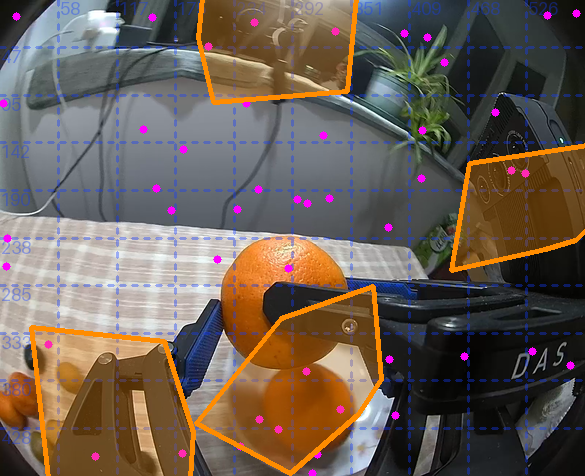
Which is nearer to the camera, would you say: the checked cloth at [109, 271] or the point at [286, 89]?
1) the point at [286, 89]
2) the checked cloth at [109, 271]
2
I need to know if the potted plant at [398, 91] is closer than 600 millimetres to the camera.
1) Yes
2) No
1
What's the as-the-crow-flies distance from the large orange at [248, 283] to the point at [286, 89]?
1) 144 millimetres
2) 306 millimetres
2
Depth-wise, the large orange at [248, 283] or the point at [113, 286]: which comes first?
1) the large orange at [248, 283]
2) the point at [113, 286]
1
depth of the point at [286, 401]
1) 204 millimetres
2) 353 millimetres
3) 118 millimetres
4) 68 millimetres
3
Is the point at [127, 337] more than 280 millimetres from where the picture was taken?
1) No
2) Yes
1
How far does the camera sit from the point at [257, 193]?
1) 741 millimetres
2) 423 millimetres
2
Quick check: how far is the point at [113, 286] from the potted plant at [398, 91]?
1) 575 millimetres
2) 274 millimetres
1
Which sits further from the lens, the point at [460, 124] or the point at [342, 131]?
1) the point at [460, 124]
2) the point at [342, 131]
1
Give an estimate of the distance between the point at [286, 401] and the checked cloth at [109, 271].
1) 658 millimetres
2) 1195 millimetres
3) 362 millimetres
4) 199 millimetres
4
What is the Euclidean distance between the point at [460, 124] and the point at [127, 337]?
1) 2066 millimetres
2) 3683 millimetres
1
